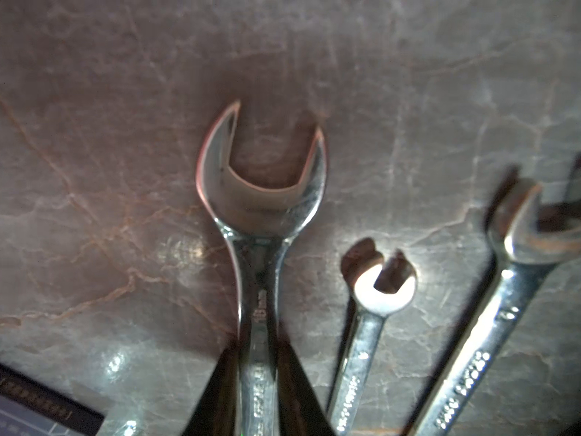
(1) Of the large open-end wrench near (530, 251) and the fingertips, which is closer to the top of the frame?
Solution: the large open-end wrench near (530, 251)
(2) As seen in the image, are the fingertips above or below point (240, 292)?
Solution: below
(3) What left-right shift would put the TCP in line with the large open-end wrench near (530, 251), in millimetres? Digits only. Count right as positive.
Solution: 74
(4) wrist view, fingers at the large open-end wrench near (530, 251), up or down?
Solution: up
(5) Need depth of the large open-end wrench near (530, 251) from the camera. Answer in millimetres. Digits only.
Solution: 67
